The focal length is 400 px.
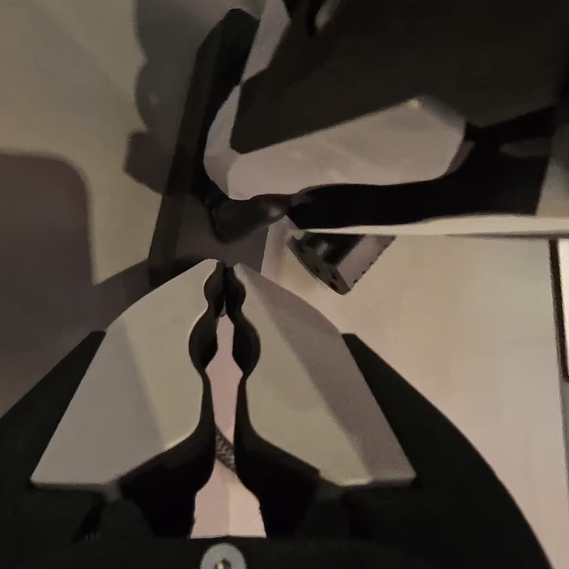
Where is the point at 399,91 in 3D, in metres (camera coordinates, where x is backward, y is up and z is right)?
(-0.051, 0.023, 0.013)

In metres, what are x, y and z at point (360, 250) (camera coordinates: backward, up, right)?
(-0.187, 0.015, 0.032)

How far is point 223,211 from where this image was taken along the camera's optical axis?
135 mm

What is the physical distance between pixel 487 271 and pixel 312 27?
30.3 centimetres

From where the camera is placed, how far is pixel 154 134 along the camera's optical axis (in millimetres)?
160

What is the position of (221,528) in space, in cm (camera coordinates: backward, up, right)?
(-16.8, -10.7, -2.9)

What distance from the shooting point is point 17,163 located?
12.7 centimetres

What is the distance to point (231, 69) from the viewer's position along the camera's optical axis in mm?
150

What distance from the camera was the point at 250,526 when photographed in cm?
17.7

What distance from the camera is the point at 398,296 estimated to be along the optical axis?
9.94 inches

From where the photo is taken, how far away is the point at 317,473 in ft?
0.218

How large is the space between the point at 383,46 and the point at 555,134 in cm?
2.4

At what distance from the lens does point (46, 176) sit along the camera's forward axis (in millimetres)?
132

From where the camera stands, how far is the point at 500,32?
4.0 centimetres
